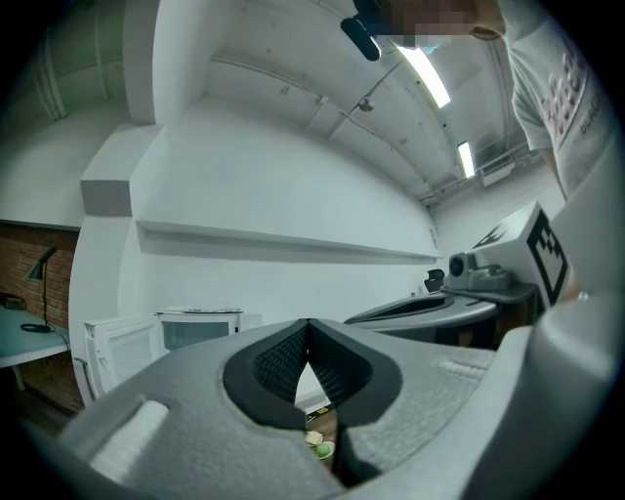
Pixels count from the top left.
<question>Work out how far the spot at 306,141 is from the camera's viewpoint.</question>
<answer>148.5 centimetres</answer>
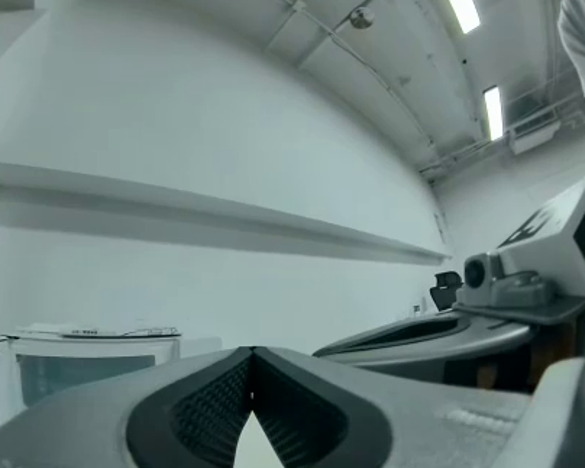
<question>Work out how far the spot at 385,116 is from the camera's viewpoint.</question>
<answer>253.1 centimetres</answer>
